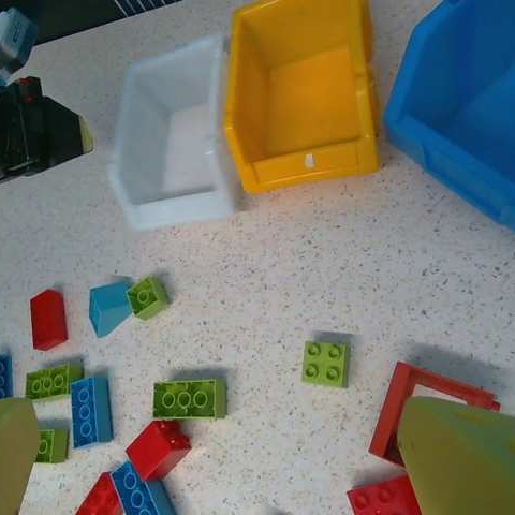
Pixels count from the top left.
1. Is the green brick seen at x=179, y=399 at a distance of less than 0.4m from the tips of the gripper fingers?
yes
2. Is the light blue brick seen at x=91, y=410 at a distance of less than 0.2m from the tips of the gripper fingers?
no
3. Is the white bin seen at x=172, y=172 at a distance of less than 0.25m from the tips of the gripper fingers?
no
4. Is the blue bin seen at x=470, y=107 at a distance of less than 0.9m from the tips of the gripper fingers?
yes
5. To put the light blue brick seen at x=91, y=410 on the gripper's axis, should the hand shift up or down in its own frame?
down
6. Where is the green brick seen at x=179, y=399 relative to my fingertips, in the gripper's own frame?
left 0.029m, down 0.197m, forward 0.206m
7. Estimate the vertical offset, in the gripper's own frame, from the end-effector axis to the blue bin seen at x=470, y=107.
up 0.034m
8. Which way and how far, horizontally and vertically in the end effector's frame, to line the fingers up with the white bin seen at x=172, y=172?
left 0.048m, down 0.049m
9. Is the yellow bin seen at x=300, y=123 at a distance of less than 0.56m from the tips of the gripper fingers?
yes
